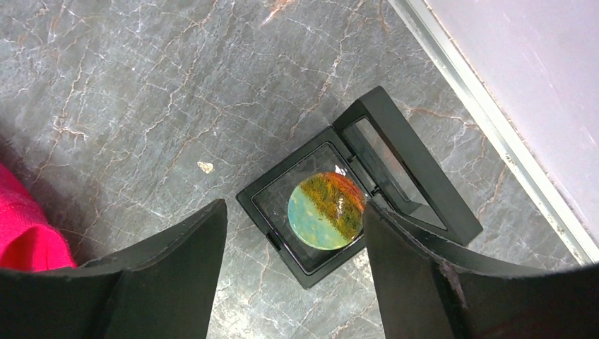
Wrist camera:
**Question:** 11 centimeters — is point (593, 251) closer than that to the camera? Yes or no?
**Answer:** No.

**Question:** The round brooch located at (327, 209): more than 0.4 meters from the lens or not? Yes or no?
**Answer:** No.

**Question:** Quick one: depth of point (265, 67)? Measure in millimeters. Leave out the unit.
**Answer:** 185

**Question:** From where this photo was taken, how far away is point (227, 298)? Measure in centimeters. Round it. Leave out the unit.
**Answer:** 19

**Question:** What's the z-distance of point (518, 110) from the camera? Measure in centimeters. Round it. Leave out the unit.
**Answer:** 21

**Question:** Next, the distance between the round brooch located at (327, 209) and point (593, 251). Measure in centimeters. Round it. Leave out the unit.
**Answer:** 19

